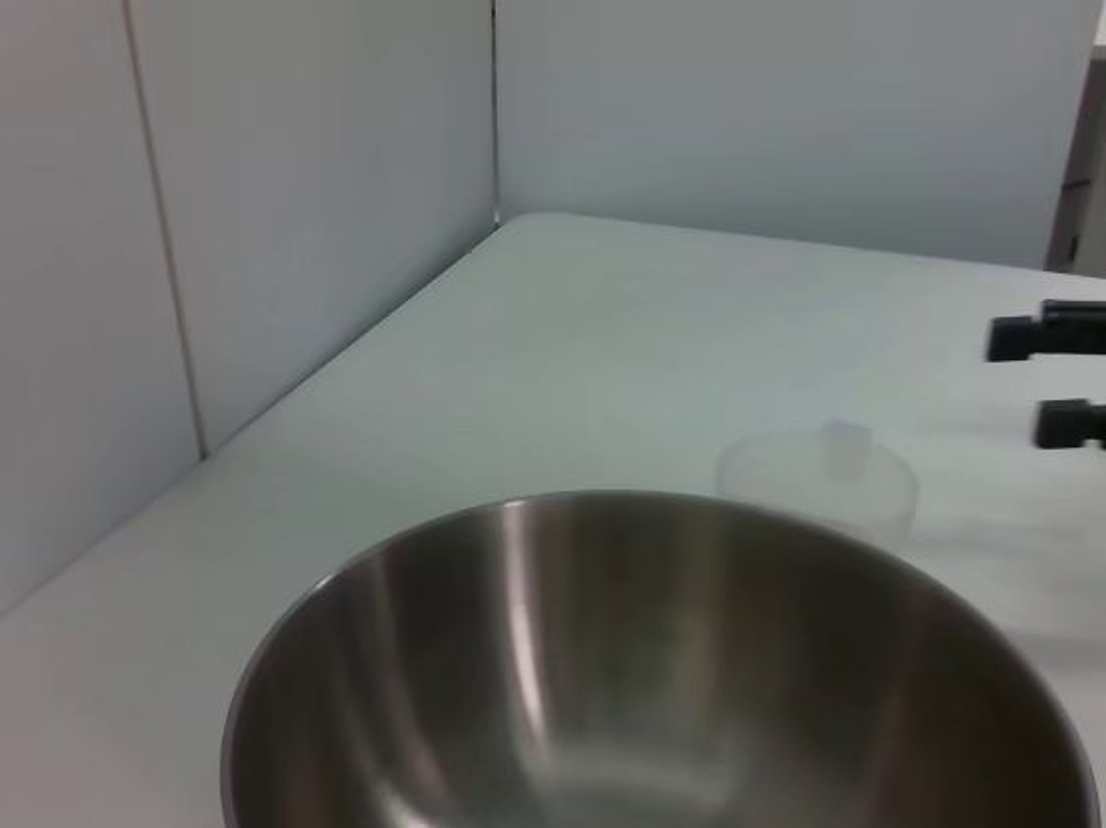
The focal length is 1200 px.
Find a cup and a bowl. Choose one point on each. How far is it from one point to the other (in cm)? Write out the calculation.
Cup: at (821, 476), depth ≈ 57.8 cm
Bowl: at (668, 733), depth ≈ 42.9 cm
Difference in the image plane ≈ 13.5 cm
Depth difference = 57.8 - 42.9 = 14.9 cm
Straight-line distance = √(difference in the image plane² + depth difference²) = √(13.5² + 14.9²) = 20.1 cm
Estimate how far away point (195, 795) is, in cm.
42.5
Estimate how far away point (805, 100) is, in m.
0.817
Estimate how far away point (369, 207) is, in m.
0.729
